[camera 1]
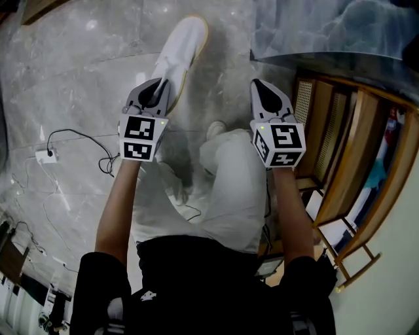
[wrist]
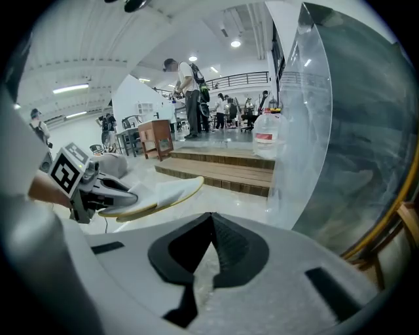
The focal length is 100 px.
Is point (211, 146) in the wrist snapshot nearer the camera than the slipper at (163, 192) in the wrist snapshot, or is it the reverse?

slipper at (163, 192) in the wrist snapshot

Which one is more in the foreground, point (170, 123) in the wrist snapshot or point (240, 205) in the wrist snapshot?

point (240, 205) in the wrist snapshot

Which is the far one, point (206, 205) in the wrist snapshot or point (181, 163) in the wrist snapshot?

point (181, 163) in the wrist snapshot

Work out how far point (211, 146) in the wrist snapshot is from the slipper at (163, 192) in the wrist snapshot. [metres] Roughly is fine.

1.4

